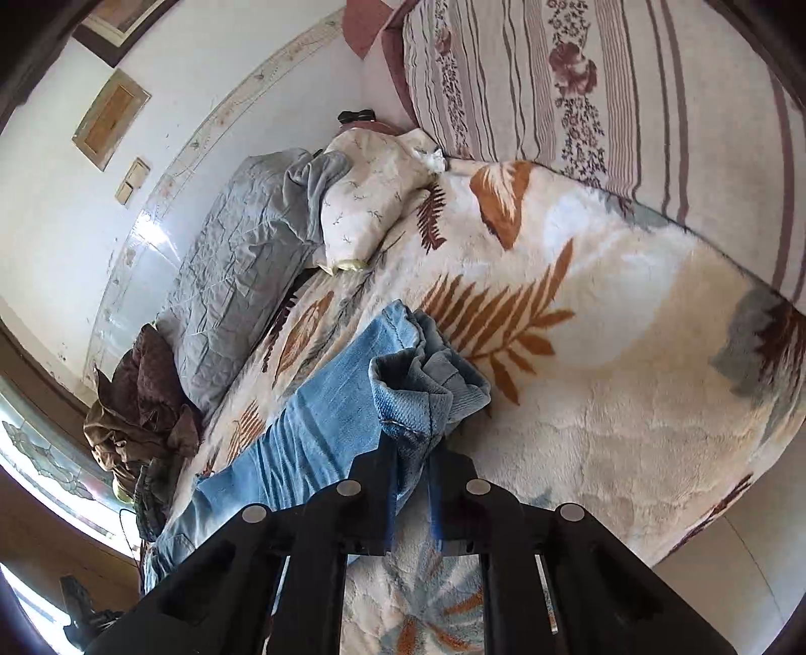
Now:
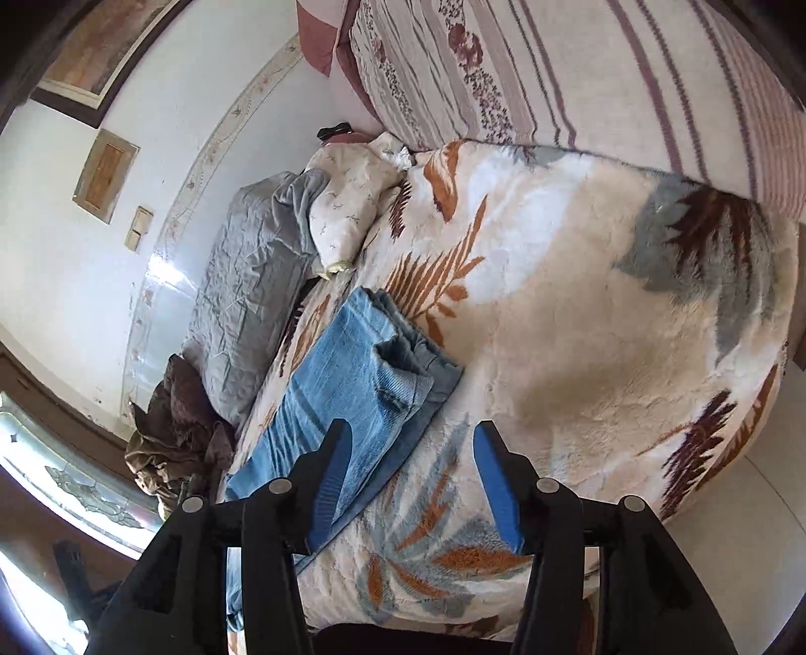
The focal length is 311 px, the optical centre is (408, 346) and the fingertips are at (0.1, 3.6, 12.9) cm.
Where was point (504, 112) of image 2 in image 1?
[599, 151]
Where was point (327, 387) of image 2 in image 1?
[343, 410]
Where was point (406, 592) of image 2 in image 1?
[444, 652]
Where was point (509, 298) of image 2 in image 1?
[604, 368]
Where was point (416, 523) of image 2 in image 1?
[472, 592]
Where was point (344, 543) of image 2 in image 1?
[367, 599]
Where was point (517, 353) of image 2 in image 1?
[611, 432]
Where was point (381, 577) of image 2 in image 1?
[416, 638]
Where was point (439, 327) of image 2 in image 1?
[512, 380]
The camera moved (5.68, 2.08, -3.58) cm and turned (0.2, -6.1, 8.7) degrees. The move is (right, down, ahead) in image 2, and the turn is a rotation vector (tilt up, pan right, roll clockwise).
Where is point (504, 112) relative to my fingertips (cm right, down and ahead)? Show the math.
Same point in image 1: (599, 151)
Lens distortion: too large to triangulate
Depth ≈ 18.0 cm
Right of the camera ≈ 7.3 cm
Down from the camera ≈ -18.0 cm
Offset = (right, down, depth) - fingertips = (7.3, -18.0, 18.0) - (0.1, 3.6, 12.9) = (7.2, -21.6, 5.1) cm
Between the fingers? no
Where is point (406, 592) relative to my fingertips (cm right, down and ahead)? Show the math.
Same point in image 1: (444, 652)
Lens distortion: too large to triangulate
Depth ≈ 13.5 cm
Right of the camera ≈ -0.1 cm
Down from the camera ≈ 13.9 cm
Offset = (right, down, depth) - fingertips = (-0.1, 13.9, 13.5) - (0.1, 3.6, 12.9) = (-0.2, 10.3, 0.6) cm
Between the fingers? no
